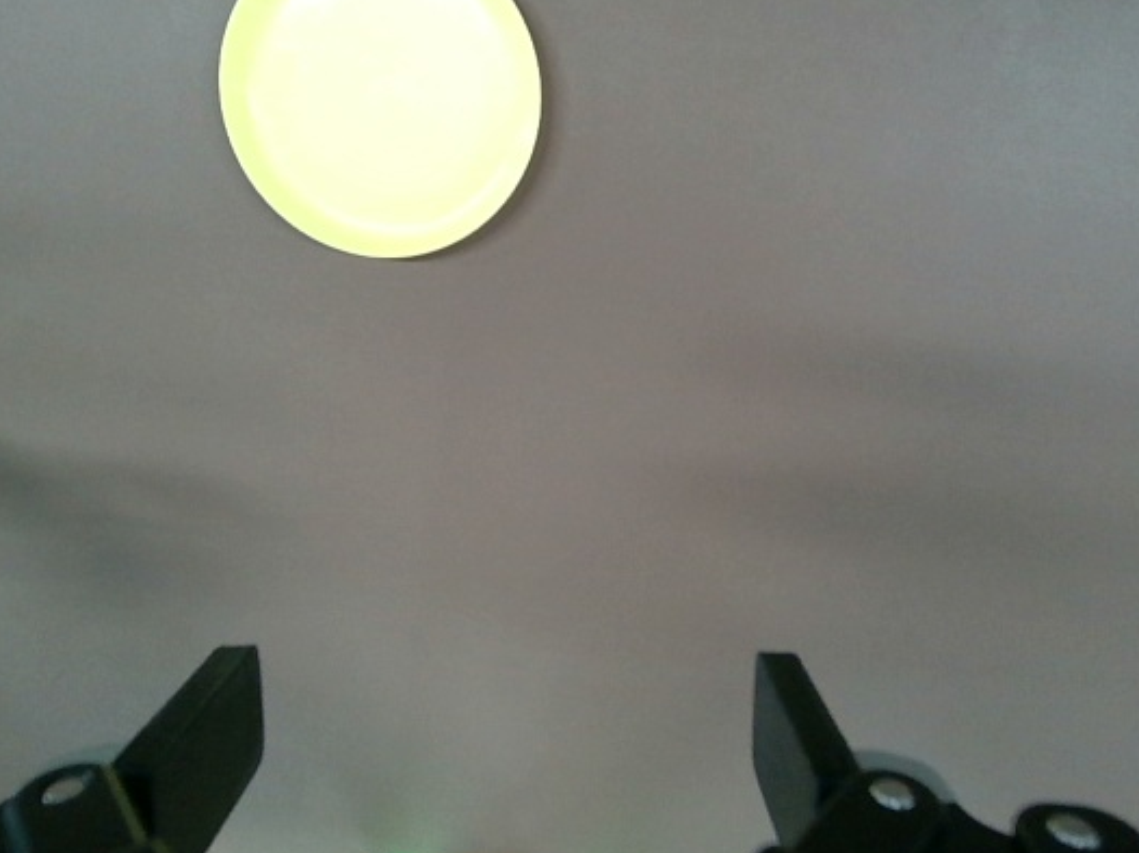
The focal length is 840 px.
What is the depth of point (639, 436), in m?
0.545
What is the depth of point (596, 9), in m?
0.479
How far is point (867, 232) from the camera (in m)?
0.506
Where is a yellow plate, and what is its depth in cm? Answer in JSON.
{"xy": [382, 87], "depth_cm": 49.0}
